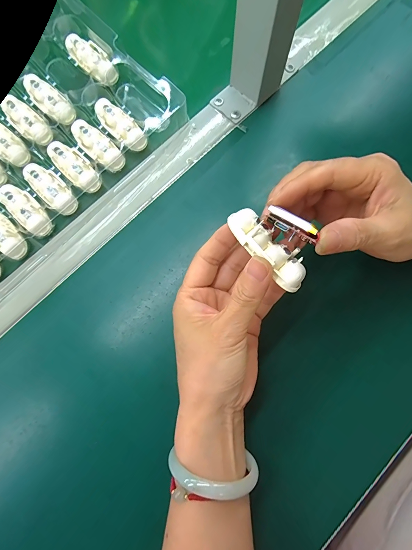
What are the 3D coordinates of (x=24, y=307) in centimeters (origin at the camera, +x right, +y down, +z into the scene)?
(-16.4, 2.9, 26.6)

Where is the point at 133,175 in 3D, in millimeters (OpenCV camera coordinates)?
(-72, -99, 295)

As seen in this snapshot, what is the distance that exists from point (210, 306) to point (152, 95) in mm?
230

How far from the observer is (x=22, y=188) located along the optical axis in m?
0.29

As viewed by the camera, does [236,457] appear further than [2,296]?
No

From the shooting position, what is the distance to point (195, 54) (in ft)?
1.35

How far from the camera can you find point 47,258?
27.6 cm

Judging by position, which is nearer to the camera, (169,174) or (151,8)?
(169,174)

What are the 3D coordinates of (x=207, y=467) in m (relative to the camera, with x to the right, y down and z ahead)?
(0.001, 0.121, 0.186)

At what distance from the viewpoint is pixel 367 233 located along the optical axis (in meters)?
0.18

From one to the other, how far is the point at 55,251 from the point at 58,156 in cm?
9.2

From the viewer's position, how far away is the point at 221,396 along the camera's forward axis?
0.622 ft

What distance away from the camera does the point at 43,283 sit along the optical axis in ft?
0.89

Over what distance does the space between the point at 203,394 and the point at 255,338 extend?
0.06m

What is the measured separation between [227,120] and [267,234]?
0.590ft

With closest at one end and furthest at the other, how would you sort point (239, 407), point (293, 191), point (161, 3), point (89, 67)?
1. point (293, 191)
2. point (239, 407)
3. point (89, 67)
4. point (161, 3)

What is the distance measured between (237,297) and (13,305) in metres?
0.21

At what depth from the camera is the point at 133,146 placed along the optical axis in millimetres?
294

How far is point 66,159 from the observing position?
0.931ft

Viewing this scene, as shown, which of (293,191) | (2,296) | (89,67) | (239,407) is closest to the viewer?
(293,191)

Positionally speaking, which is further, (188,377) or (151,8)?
(151,8)

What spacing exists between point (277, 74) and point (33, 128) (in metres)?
0.25

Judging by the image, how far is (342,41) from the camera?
0.33 meters
